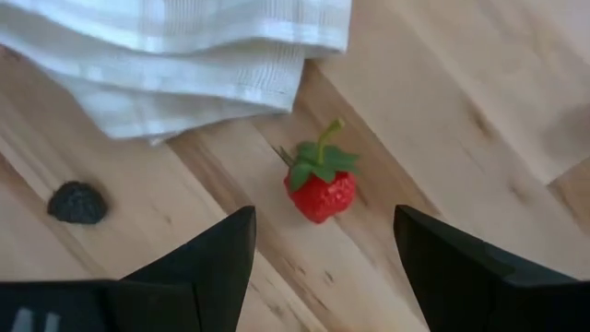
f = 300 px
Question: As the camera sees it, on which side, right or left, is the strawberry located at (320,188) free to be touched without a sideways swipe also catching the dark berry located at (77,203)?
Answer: right

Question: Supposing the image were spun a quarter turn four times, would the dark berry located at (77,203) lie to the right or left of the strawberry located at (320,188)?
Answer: left

